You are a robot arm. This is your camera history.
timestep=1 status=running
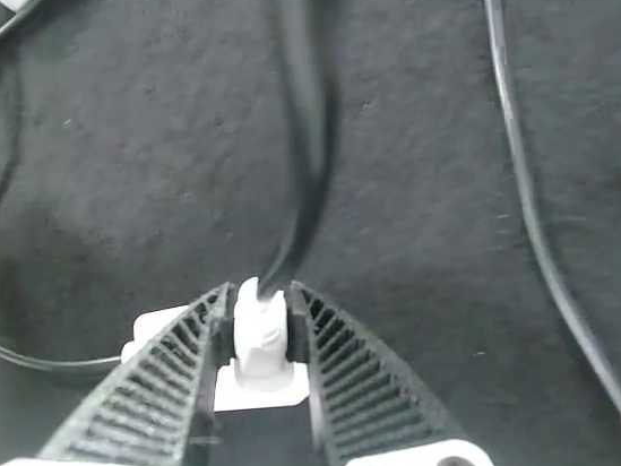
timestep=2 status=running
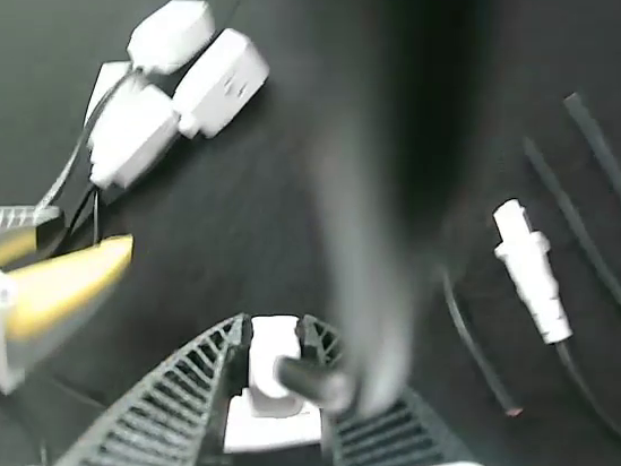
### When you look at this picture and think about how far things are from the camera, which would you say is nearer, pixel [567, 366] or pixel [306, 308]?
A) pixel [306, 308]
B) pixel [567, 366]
B)

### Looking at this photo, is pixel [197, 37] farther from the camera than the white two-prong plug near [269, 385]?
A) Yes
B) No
A)

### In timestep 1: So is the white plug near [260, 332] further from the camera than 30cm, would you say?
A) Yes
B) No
B)

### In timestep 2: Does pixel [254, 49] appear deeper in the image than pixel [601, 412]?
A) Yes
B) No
A)

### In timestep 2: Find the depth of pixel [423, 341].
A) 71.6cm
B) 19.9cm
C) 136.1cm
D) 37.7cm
B)

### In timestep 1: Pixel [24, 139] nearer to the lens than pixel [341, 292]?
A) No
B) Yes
A)

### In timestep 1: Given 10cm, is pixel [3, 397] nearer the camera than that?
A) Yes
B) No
B)

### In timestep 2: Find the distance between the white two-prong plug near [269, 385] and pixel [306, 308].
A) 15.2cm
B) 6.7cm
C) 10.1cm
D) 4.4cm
C)

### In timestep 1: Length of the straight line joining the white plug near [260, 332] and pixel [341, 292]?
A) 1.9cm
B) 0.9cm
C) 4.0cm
C)

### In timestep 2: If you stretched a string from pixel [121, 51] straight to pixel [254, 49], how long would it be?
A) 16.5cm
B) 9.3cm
B)

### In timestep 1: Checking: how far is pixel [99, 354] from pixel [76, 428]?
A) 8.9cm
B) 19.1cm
A)

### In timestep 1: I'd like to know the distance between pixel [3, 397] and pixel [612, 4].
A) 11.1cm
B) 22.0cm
B)

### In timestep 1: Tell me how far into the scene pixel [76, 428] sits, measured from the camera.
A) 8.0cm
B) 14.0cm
A)

